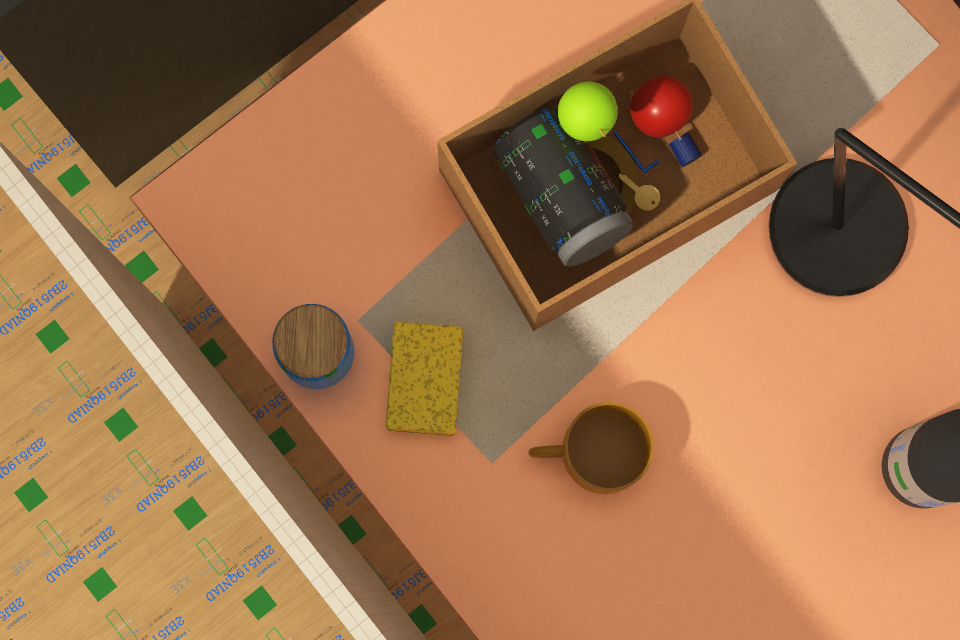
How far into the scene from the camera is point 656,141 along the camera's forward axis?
2666 millimetres

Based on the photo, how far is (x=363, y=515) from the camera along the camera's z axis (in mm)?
3398

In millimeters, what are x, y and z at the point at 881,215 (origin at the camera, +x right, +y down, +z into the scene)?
(425, -111, 2643)

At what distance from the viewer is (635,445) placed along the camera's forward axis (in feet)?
8.63

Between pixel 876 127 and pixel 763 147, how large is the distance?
0.17 m

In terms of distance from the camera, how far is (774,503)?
2629 mm

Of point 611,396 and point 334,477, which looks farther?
point 334,477

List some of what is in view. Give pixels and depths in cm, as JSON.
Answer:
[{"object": "mug", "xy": [604, 448], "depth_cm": 263.0}, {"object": "key", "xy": [643, 194], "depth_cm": 260.5}]

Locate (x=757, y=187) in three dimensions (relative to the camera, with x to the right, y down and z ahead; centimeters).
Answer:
(27.8, -13.3, 250.2)

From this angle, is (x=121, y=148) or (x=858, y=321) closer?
(x=858, y=321)

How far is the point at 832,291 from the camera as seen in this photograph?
2635mm

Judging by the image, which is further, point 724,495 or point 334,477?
point 334,477

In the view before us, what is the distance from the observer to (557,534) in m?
2.62

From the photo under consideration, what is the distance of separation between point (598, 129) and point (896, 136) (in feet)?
1.21

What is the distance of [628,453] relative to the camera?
8.627 ft

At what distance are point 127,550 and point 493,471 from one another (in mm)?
919

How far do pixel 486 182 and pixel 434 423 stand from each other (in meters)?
0.27

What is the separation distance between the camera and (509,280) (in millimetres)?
2583
